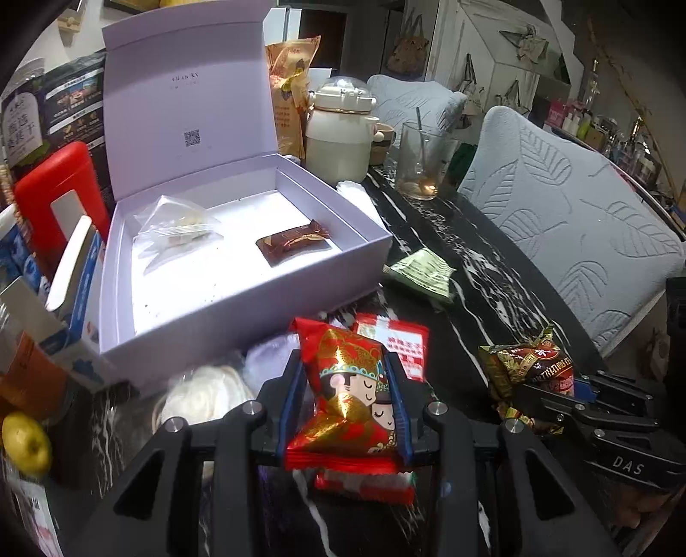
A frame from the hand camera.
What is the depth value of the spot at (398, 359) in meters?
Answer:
About 0.109 m.
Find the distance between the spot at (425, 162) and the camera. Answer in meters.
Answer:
0.330 m or so.
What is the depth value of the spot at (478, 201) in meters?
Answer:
Depth: 0.434 m.
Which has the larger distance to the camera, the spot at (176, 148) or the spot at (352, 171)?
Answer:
It would be the spot at (352, 171).
